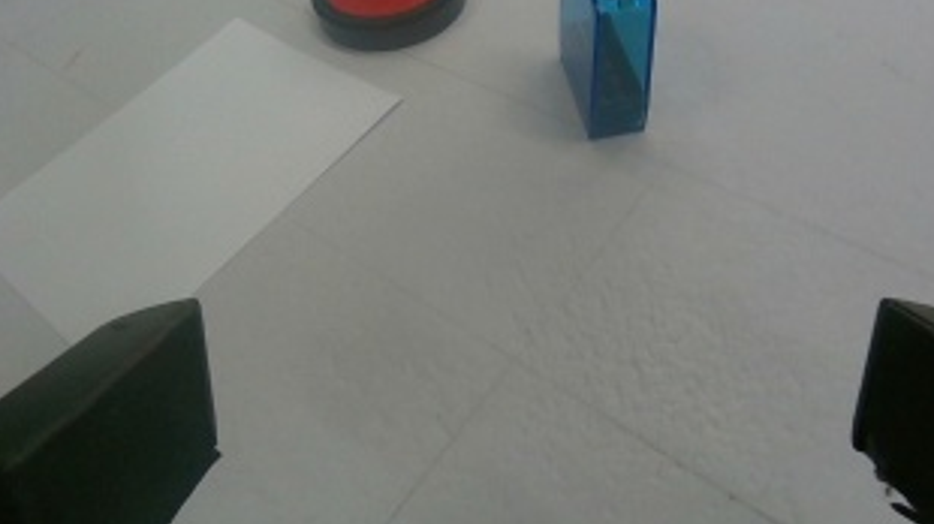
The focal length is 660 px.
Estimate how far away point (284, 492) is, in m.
0.185
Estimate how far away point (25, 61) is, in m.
0.312
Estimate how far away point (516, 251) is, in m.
0.218
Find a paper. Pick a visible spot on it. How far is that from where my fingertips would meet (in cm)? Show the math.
Where the fingertips would meet: at (523, 320), depth ≈ 11.2 cm
Paper: at (115, 230), depth ≈ 24.6 cm
Ahead = object depth − fingertip depth = 24.6 − 11.2 = 13.4 cm
Right of the fingertips ≈ -14.3 cm
Down from the fingertips ≈ -2.6 cm
Distance = √(ahead² + right² + down²) = √(13.4² + (-14.3)² + (-2.6)²) = 19.8 cm
